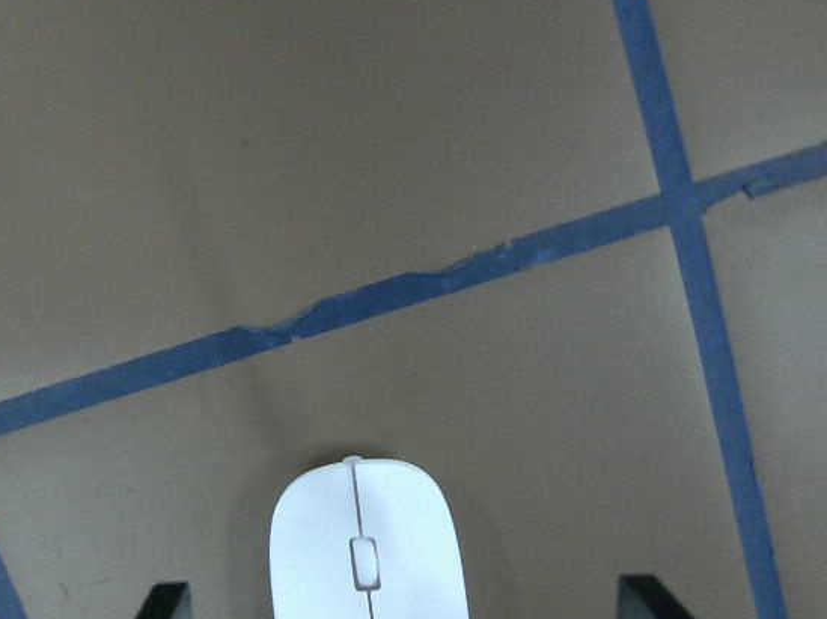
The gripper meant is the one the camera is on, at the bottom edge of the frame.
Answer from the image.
<question>Compute the x-y correction (end-effector frame, no approach) needed to point the gripper at the mouse. Reply in plain English.</question>
<answer>Go 0.6 cm left and 2.4 cm down.</answer>
